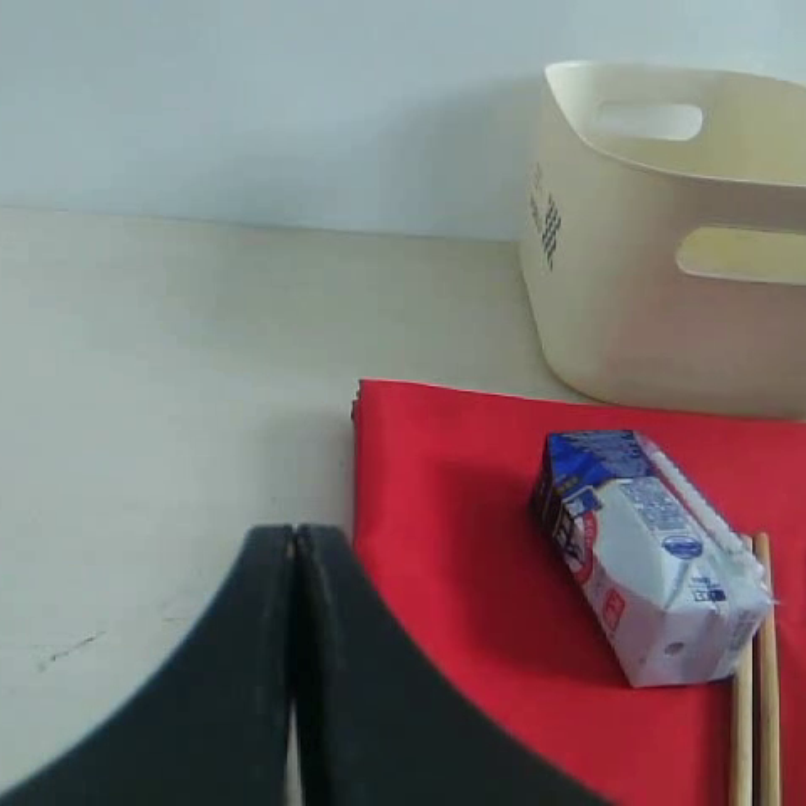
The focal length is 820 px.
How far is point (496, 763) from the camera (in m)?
0.064
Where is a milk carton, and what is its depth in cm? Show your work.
Position in the image: (675, 588)
Opposite edges: (586, 432), (725, 675)
Apparent size = √((725 − 586)² + (675 − 432)²) = 280 px
Actual size ≈ 11.0 cm
Depth = focal length × actual size ÷ apparent size = 820 × 11.0 ÷ 280 = 32.2 cm
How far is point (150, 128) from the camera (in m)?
0.650
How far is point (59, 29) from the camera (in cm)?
61.4
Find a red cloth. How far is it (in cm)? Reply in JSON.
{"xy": [452, 549], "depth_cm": 36.8}
